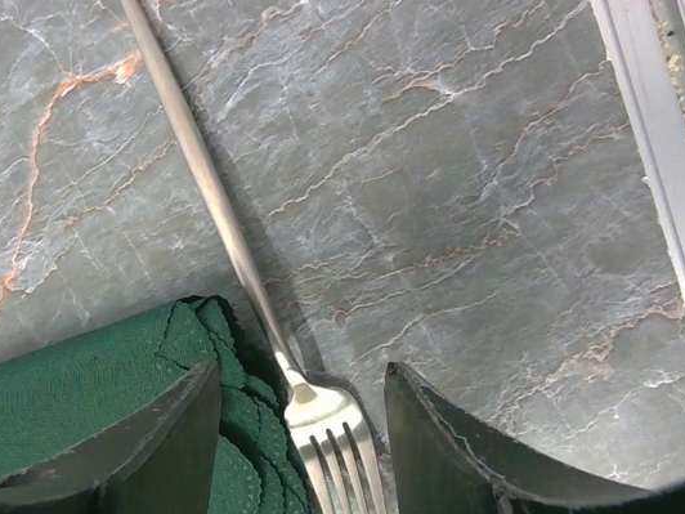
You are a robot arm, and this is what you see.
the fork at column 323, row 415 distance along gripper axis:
12 mm
